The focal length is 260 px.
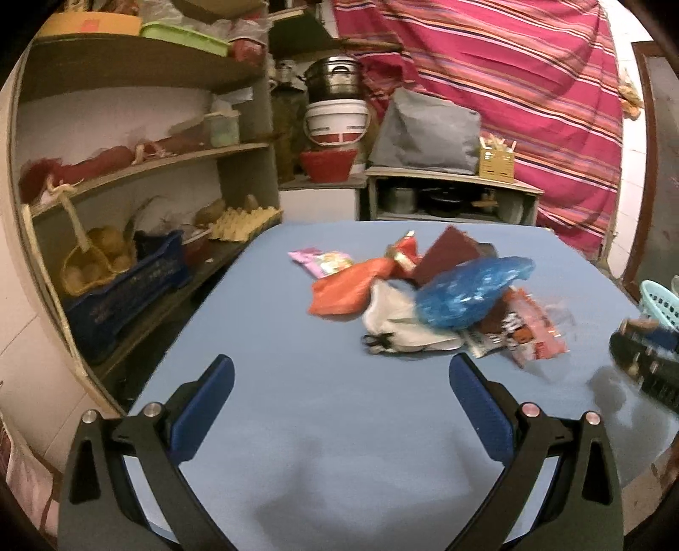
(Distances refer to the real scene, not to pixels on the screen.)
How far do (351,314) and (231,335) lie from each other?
14.3 centimetres

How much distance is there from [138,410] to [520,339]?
37.6 cm

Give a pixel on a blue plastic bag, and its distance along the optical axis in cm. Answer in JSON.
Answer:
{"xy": [471, 293], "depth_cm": 21.1}

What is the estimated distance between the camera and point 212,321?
304mm

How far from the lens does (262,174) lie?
3.028 feet

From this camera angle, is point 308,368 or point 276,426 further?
point 308,368

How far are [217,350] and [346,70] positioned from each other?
1214 millimetres

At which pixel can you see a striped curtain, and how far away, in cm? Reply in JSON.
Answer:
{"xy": [531, 106], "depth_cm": 89.9}

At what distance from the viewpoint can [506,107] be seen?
95.3 cm

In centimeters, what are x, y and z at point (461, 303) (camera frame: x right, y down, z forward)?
(10.6, 2.2, 21.2)

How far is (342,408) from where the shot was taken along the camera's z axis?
0.196 metres

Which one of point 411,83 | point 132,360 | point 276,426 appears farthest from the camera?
point 411,83

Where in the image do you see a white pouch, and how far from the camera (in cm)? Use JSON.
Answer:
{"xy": [395, 322], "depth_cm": 24.7}

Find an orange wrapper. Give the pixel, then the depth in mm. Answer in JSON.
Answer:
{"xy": [344, 288], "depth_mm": 296}

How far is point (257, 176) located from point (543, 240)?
38.10 inches

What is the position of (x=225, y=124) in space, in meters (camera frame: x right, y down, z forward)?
(-0.358, -0.482, 0.660)

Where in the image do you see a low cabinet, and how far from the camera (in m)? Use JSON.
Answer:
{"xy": [450, 187], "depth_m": 1.063}

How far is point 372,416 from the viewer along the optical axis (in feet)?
0.614

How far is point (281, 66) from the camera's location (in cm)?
100.1

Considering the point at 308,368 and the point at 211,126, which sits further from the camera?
the point at 211,126

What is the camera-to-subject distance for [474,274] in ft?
0.726

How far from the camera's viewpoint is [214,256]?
68.9 centimetres
